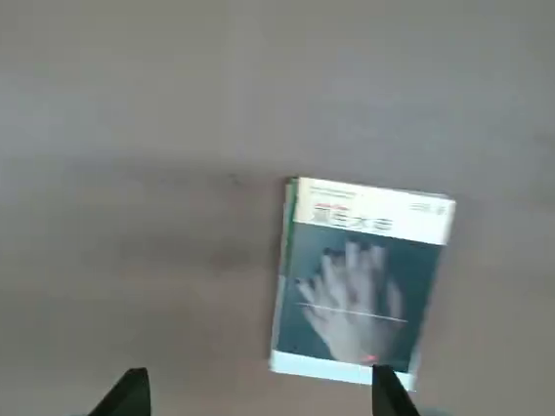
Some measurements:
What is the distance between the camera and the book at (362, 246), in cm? It's 42.2 centimetres away.
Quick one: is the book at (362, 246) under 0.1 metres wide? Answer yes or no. no
